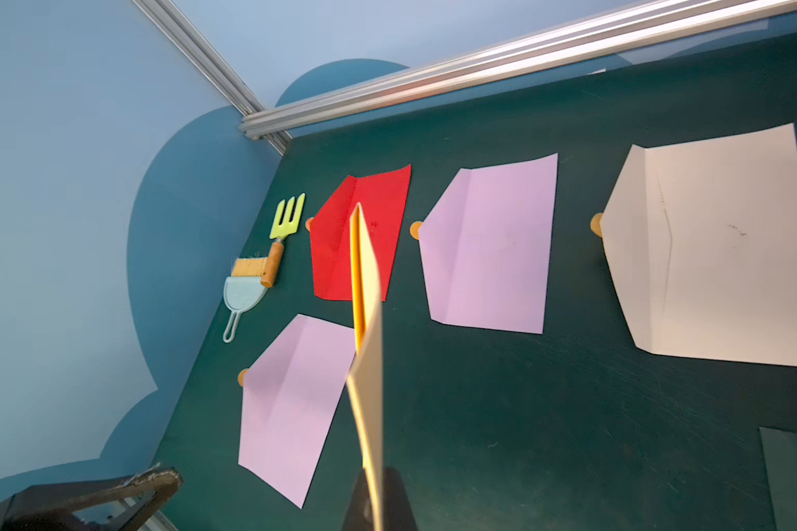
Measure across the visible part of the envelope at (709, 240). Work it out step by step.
True span: about 22.0 cm
Opposite edges: (689, 142), (735, 360)
Span in the image = sqrt((735 - 689)^2 + (360 - 142)^2) = 223 px
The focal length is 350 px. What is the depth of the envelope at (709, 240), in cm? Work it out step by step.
Distance = focal length * true span / span in the image = 350 * 22.0 / 223 = 34.5 cm
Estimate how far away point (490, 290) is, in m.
0.42
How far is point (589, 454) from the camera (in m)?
0.32
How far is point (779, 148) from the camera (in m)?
0.33
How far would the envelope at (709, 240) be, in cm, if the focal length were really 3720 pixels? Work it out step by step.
Distance = focal length * true span / span in the image = 3720 * 22.0 / 223 = 367.0 cm
